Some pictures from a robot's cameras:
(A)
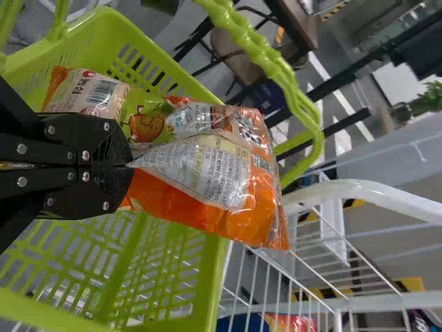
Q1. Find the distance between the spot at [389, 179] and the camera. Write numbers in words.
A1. One hundred eighty centimetres

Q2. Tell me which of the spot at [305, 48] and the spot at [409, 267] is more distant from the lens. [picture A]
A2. The spot at [409, 267]

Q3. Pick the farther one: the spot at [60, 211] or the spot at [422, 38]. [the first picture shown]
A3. The spot at [422, 38]

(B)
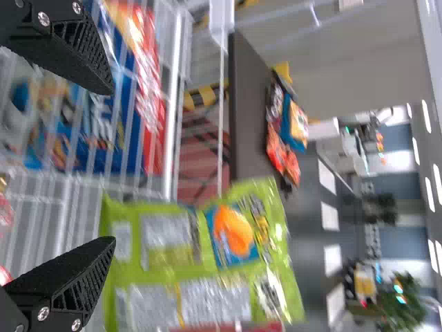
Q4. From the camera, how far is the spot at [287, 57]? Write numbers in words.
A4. One hundred fifty-eight centimetres

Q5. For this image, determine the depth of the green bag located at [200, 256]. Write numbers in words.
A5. Twenty-nine centimetres

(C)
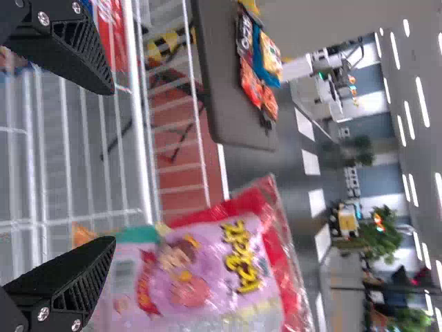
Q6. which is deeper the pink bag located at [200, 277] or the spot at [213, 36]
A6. The spot at [213, 36]

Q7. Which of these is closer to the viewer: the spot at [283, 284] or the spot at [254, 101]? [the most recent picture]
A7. The spot at [283, 284]

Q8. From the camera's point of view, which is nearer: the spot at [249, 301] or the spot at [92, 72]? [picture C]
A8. The spot at [92, 72]

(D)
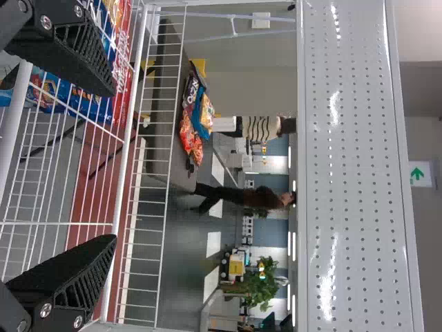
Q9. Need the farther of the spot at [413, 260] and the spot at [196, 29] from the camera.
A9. The spot at [196, 29]

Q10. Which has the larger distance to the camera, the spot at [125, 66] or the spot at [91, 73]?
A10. The spot at [125, 66]

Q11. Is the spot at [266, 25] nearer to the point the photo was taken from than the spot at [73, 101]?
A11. No

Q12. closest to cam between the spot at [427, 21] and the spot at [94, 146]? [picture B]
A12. The spot at [427, 21]

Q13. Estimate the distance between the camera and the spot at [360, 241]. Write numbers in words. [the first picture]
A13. One hundred forty-nine centimetres

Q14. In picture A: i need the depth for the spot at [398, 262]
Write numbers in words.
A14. One hundred forty centimetres

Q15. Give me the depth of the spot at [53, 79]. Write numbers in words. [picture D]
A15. Forty-seven centimetres

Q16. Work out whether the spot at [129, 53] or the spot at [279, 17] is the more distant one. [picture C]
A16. The spot at [279, 17]

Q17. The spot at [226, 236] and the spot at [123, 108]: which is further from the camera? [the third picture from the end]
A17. The spot at [123, 108]

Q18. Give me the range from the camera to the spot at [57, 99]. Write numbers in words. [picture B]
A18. Thirty-nine centimetres

